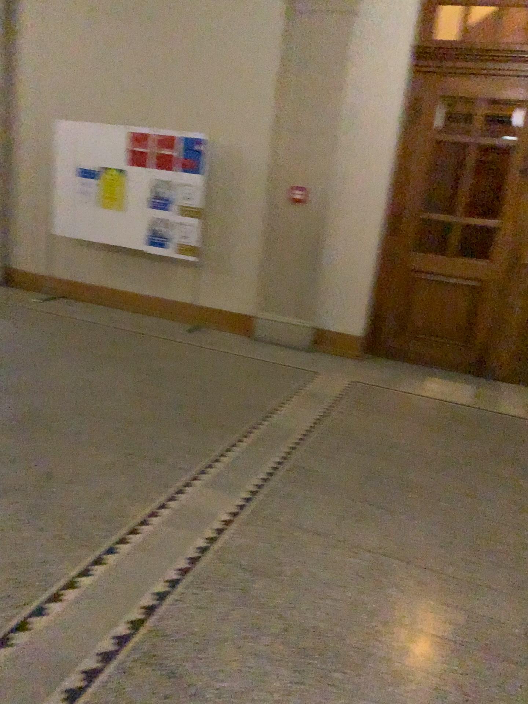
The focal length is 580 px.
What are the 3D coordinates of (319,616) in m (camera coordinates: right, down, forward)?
(0.20, 0.97, 2.09)

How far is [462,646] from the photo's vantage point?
6.65ft

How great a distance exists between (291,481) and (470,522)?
92 cm

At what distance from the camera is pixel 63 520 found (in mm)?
2486

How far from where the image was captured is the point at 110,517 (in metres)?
2.55

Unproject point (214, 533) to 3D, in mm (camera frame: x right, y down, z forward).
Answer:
(-212, 828, 2549)

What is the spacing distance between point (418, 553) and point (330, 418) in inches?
61.1

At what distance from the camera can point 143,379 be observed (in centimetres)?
437

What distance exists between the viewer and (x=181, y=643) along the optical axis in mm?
1900

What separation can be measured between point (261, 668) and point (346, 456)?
5.76 ft

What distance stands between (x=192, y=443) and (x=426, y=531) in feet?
4.56

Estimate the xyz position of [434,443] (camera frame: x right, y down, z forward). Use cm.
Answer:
(114, 65, 387)

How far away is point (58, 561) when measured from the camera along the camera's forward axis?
7.29 ft

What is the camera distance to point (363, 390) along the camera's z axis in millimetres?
4734

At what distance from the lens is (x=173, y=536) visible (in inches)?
97.7

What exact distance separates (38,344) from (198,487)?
2604 mm

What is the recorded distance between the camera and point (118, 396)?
3.98 metres

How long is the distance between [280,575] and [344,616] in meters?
0.30
